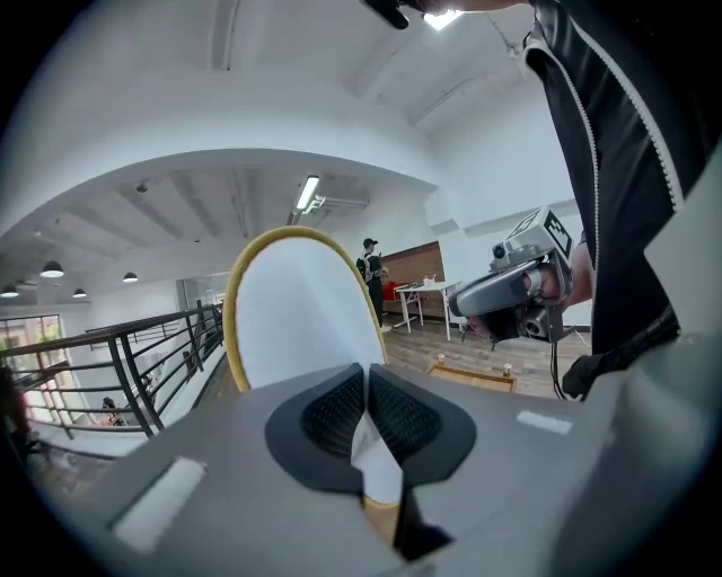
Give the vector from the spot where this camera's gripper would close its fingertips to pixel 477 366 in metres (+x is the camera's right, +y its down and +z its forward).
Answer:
(1.119, 0.779, 1.271)

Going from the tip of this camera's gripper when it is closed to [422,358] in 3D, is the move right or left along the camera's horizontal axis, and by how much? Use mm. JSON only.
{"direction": "right", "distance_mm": 682}

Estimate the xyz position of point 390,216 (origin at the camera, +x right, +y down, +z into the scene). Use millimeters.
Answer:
(580, -1348, 3350)

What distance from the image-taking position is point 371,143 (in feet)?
5.00

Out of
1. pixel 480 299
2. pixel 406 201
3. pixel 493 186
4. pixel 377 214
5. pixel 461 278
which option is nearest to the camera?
pixel 480 299

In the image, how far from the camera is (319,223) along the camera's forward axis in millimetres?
5588

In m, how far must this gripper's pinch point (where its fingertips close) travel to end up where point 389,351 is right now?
2.27

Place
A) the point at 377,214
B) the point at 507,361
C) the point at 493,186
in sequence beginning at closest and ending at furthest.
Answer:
1. the point at 507,361
2. the point at 493,186
3. the point at 377,214

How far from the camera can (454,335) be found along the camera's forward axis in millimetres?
2202

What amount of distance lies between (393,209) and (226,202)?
399.5cm

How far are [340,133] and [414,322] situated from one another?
3.09 m

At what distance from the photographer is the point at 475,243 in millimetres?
2088

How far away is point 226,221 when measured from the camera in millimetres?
4155

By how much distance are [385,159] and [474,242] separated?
160.8cm

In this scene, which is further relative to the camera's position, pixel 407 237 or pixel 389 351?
pixel 407 237

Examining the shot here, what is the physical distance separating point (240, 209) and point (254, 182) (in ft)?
3.91

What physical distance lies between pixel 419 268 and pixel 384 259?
38.82 inches

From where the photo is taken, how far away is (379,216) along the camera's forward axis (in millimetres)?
3610

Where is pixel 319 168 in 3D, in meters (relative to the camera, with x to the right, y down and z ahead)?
(-0.409, -1.089, 1.423)

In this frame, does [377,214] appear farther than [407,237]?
Yes

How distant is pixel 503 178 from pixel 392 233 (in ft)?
7.26

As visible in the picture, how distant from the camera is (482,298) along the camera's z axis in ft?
0.48

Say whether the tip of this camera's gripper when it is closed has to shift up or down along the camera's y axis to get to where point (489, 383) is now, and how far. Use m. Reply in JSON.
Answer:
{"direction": "down", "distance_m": 0.250}

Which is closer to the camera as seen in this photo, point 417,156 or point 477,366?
point 477,366

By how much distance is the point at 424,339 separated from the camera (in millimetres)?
2310

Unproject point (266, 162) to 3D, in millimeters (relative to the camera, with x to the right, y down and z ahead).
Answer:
(-800, -1000, 1137)

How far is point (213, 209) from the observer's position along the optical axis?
3.36 m
